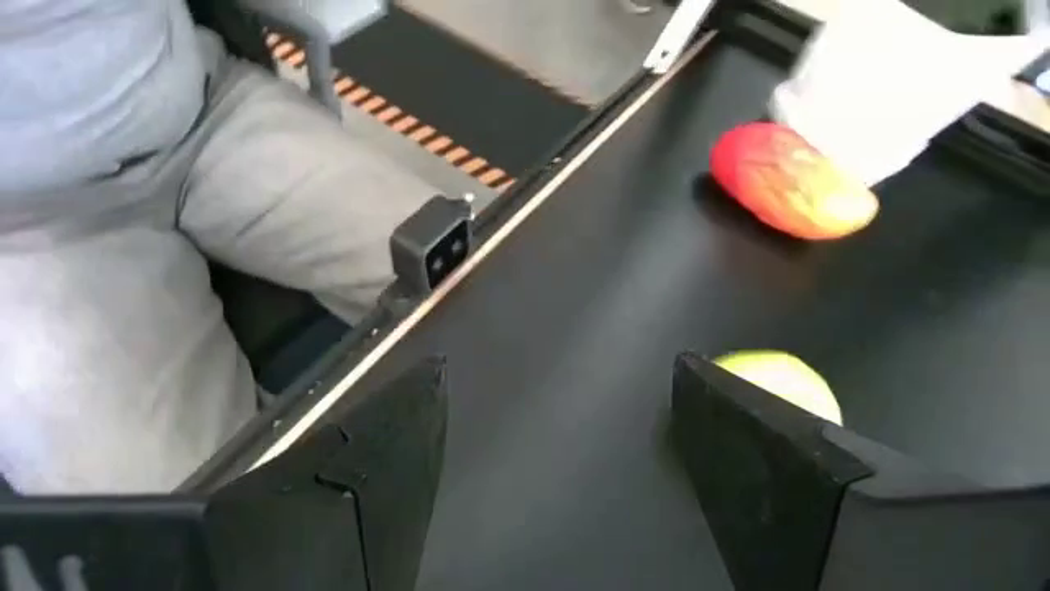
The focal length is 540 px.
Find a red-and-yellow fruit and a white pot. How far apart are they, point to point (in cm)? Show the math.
Red-and-yellow fruit: at (793, 181), depth ~ 36.9 cm
White pot: at (903, 82), depth ~ 36.3 cm
Difference across the image ~ 9.9 cm
Depth difference = 36.9 - 36.3 = 0.6 cm
Straight-line distance = sqrt(difference across the image**2 + depth difference**2) = sqrt(9.9**2 + 0.6**2) = 9.9 cm
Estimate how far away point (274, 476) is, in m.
0.061
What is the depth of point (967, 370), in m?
0.361
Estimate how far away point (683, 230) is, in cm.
39.3
